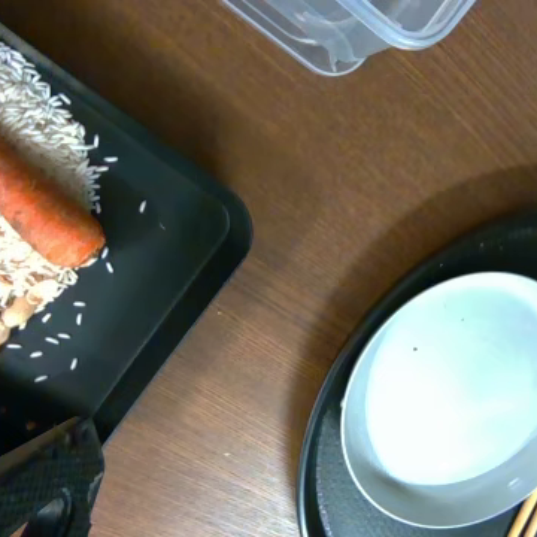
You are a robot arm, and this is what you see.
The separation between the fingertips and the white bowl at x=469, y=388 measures 27 cm.
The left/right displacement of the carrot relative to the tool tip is 13 cm left.
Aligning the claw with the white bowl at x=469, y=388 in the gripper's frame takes 9 cm right and 15 cm down.
